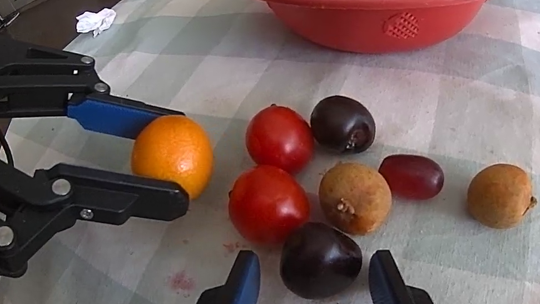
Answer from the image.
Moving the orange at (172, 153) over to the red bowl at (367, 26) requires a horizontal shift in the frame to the right.
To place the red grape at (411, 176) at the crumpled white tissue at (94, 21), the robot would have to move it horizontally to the left in the image.
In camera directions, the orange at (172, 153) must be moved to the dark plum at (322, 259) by 59 millimeters right, 36 millimeters down and 19 millimeters back.
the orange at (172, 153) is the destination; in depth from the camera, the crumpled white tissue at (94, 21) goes closer
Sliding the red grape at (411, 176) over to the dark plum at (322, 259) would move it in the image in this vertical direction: down.
